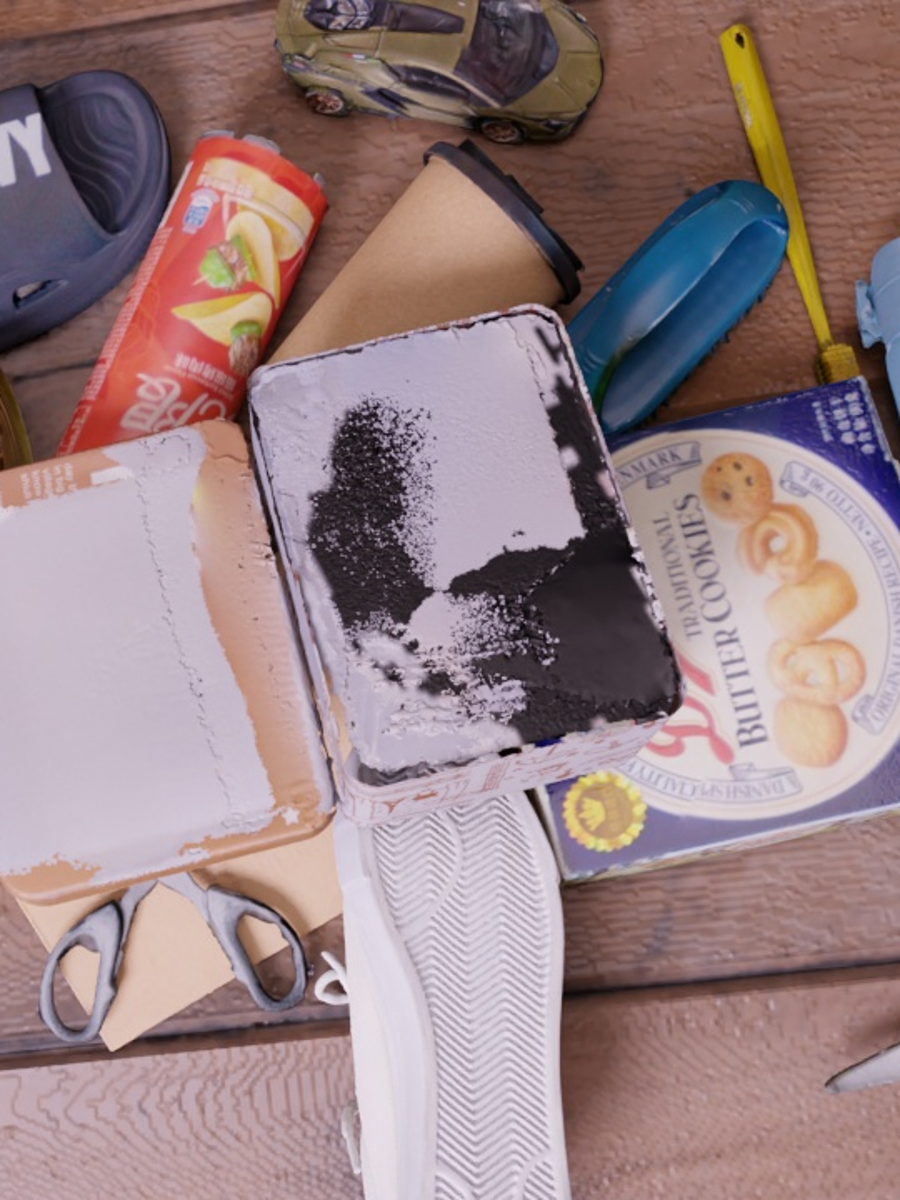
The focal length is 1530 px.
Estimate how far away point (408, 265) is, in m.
0.633
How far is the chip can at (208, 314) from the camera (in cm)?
69.2
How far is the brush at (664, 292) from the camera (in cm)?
66.8
